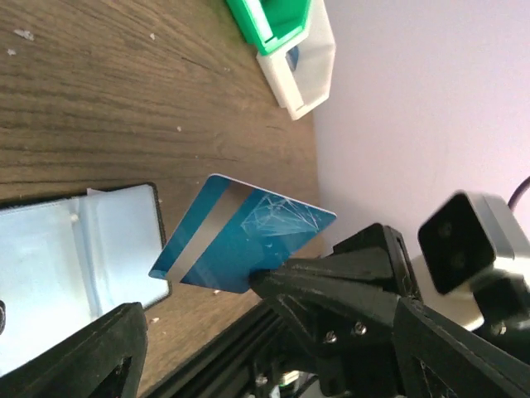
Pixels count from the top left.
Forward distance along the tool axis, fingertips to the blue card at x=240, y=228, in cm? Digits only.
4.3
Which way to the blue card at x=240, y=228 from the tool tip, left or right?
left
